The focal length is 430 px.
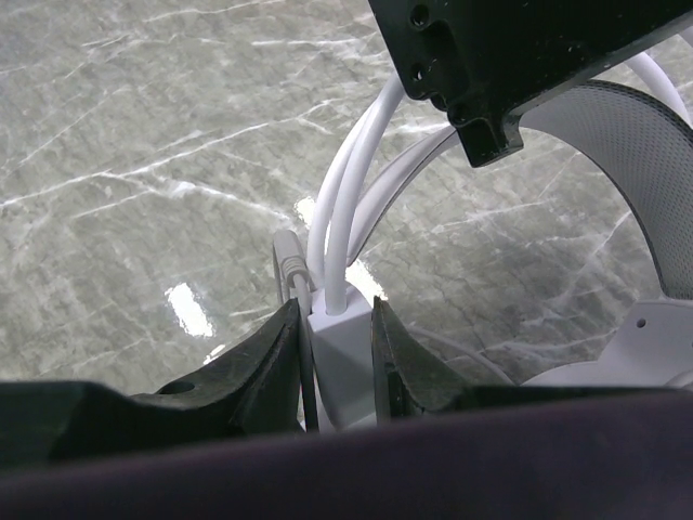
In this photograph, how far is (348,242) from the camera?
0.415ft

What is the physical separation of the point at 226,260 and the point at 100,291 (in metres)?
0.087

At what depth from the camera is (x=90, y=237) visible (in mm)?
289

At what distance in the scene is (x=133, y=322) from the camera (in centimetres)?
26.5

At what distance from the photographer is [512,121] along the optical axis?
8.5 centimetres

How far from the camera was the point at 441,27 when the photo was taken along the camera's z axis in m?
0.082

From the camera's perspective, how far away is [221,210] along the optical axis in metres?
0.284

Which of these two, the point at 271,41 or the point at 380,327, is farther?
the point at 271,41

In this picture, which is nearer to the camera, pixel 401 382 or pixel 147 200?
pixel 401 382

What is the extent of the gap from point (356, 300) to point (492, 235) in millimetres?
152

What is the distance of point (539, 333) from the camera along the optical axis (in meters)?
0.235

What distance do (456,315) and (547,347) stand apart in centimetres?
5.1

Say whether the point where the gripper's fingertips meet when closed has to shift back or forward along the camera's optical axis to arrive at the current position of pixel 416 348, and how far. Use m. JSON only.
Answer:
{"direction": "back", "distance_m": 0.049}

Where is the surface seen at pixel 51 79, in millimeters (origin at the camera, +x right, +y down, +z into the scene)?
(-248, -146, 344)

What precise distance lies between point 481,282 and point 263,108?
7.69 inches

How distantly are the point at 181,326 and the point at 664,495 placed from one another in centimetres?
26.6

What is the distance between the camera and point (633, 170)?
0.172 m

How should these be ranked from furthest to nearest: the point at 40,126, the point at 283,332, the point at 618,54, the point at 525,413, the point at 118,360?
the point at 40,126 → the point at 118,360 → the point at 283,332 → the point at 618,54 → the point at 525,413

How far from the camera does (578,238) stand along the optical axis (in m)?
0.250

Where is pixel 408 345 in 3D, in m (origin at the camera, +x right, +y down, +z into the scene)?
(0.013, 0.021, 0.101)

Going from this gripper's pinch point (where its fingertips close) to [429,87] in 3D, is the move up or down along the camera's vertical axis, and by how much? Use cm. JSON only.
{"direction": "up", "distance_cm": 5.5}

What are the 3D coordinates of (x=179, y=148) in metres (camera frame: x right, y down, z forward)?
(-0.126, -0.078, 0.306)

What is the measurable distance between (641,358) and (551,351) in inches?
2.01

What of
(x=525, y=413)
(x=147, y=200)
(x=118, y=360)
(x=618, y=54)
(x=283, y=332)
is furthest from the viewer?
(x=147, y=200)

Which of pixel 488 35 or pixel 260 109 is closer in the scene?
pixel 488 35

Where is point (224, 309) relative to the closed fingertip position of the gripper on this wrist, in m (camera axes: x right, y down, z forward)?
(-0.074, 0.013, 0.112)

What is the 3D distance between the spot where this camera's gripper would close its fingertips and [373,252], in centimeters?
11.5
